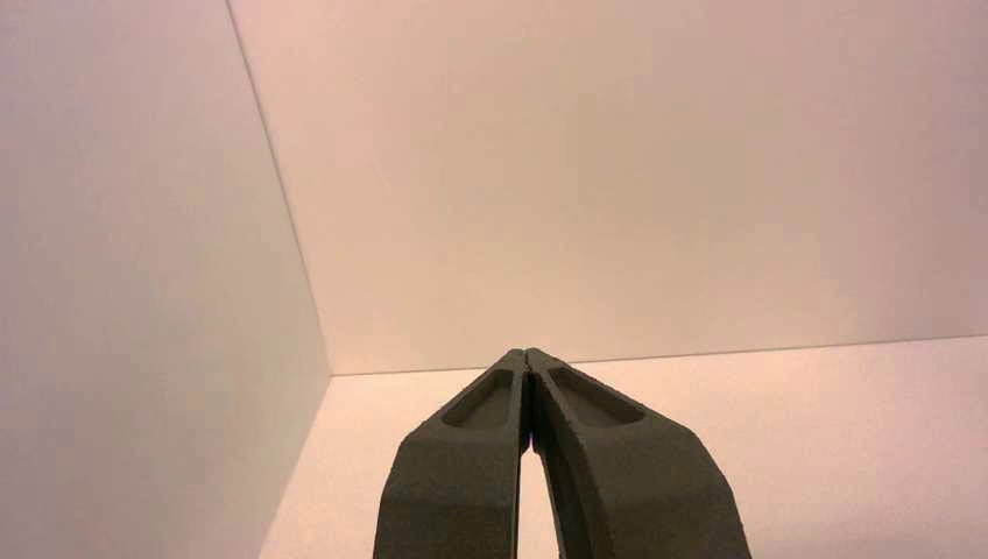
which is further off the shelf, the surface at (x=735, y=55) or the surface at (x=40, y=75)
the surface at (x=40, y=75)
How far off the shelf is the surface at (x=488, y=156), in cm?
approx. 30.7 cm
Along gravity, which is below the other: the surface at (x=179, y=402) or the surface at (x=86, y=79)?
the surface at (x=179, y=402)
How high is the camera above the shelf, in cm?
approx. 49.2 cm
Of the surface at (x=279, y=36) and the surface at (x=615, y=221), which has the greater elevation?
the surface at (x=279, y=36)
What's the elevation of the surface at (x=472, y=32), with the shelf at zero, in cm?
approx. 43.9 cm
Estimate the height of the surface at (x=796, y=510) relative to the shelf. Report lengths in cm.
approx. 0.0 cm
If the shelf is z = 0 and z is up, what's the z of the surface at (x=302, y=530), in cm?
approx. 0.0 cm
